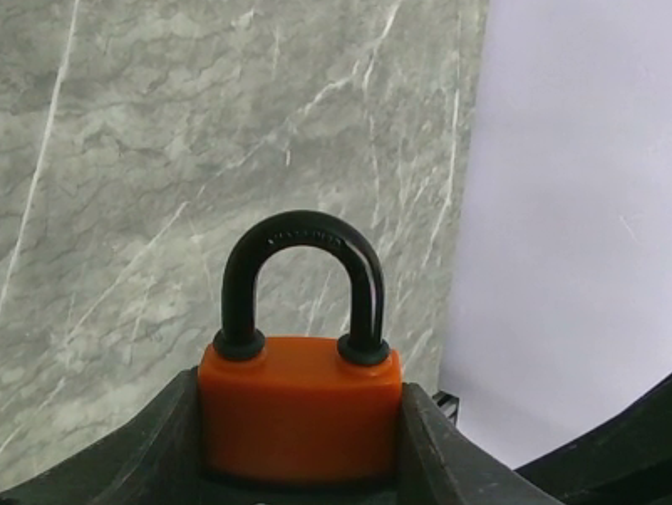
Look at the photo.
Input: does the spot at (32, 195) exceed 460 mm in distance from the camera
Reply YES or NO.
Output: NO
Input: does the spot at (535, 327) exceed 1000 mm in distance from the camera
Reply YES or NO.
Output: NO
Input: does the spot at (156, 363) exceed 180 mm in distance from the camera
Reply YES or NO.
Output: YES
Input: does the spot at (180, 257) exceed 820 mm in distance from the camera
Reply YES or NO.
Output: NO
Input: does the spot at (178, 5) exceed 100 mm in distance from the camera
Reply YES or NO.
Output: YES
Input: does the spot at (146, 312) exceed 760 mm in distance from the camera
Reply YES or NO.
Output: NO
